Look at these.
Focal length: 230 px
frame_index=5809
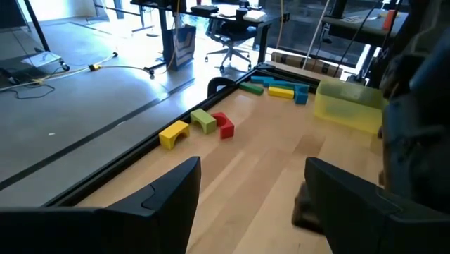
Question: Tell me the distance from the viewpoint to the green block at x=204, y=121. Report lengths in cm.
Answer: 50.6

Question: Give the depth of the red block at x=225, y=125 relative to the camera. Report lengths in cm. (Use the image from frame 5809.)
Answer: 49.8

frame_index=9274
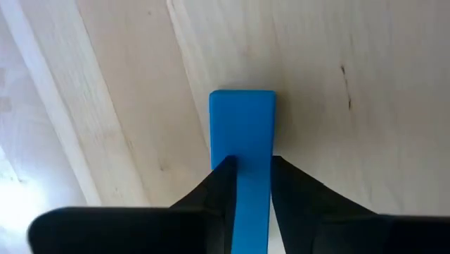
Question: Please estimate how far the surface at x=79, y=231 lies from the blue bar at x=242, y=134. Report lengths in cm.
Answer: 7.1

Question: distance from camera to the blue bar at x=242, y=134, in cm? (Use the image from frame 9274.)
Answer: 9.8

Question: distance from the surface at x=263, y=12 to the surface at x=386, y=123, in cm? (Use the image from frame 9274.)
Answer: 7.5

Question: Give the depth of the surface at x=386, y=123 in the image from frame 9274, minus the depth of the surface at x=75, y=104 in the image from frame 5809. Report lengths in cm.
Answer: -207.8

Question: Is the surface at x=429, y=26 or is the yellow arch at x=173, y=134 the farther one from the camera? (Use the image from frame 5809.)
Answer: yellow arch at x=173, y=134

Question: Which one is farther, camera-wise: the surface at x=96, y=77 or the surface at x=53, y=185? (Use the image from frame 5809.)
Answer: surface at x=96, y=77

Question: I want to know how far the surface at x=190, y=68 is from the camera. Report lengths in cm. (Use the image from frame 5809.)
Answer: 305.2

